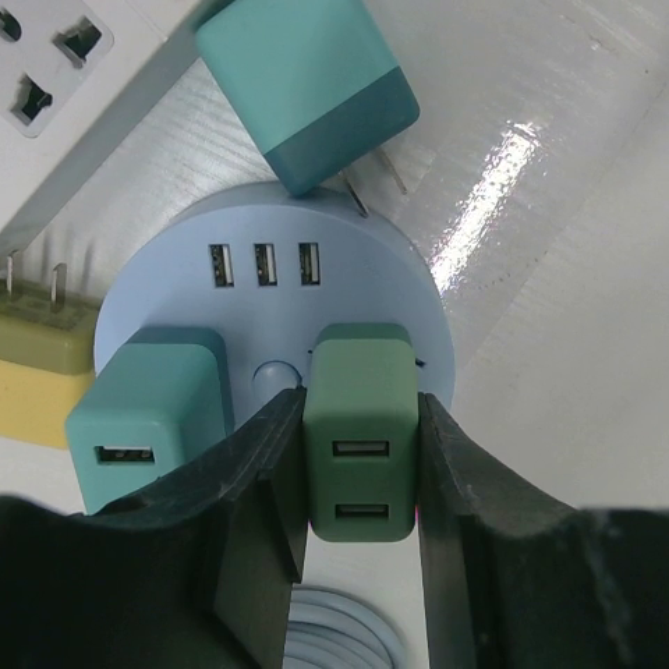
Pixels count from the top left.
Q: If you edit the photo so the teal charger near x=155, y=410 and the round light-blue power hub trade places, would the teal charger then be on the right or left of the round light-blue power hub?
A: right
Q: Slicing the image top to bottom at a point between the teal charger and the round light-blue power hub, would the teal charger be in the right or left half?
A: left
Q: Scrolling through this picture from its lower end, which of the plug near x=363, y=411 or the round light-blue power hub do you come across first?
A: the plug
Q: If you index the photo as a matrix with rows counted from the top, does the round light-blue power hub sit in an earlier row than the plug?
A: yes
